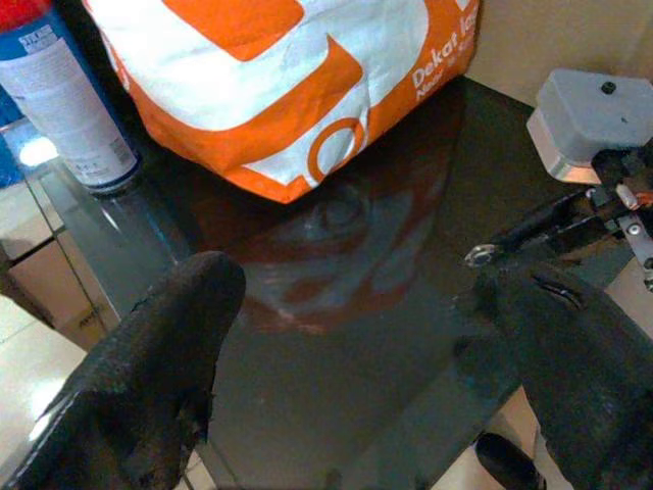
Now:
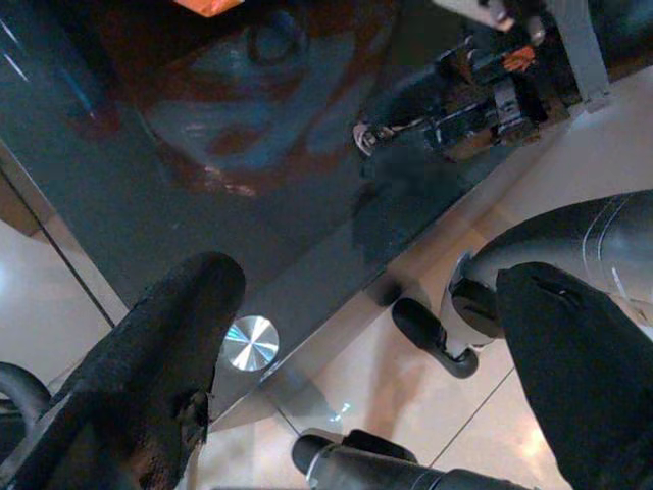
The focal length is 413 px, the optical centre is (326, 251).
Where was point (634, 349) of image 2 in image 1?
on the gripper
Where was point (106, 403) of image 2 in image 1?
on the gripper
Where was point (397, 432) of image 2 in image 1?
out of view
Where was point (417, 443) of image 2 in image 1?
out of view
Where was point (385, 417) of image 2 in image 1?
out of view
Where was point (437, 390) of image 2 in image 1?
out of view
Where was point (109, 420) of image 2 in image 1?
on the gripper
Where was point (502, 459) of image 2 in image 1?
out of view
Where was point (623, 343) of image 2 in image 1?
on the gripper
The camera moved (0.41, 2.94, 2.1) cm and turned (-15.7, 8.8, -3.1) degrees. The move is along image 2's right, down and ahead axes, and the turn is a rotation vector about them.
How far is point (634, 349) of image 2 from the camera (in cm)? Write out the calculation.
Match in image 1: it moves with the camera, so can't triangulate
Depth ≈ 6.6 cm
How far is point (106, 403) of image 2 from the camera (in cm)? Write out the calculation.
Match in image 1: it moves with the camera, so can't triangulate
Depth ≈ 5.7 cm
